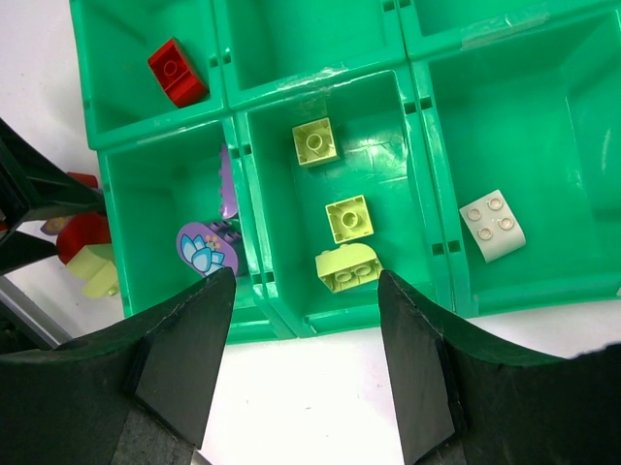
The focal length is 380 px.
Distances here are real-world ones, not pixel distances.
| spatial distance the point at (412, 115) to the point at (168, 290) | 244 millimetres |
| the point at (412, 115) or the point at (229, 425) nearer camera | The point at (412, 115) |
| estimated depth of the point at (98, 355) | 67 millimetres |
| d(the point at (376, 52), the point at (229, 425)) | 343 millimetres |
